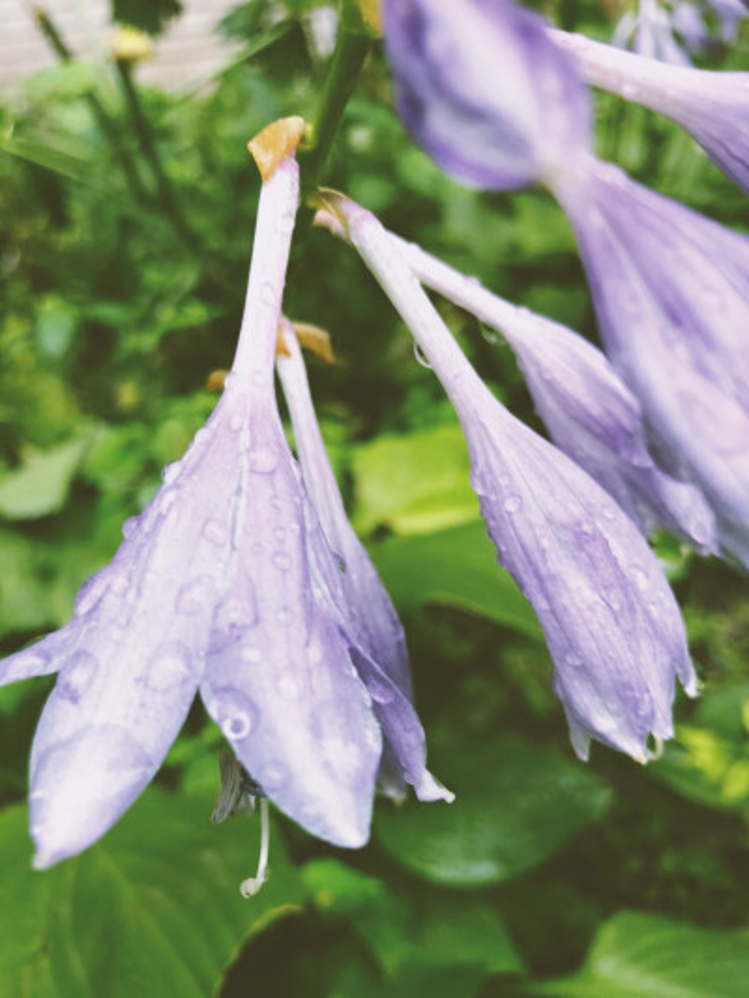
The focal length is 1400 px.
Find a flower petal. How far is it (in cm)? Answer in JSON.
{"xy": [135, 652], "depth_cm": 10.0}
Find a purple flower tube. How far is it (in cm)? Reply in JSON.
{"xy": [553, 540], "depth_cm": 11.0}
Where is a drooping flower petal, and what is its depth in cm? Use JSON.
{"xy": [285, 592], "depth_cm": 10.2}
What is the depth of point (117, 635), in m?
0.101
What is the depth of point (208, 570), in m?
0.102
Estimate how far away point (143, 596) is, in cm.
10.2
